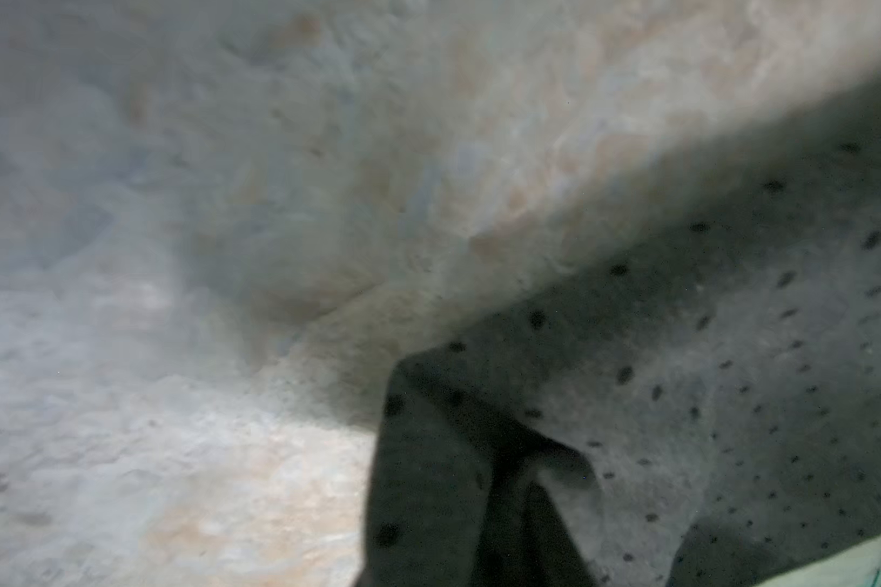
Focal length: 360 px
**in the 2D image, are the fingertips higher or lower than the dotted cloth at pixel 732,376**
lower

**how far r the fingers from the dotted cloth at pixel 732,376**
8.7 centimetres

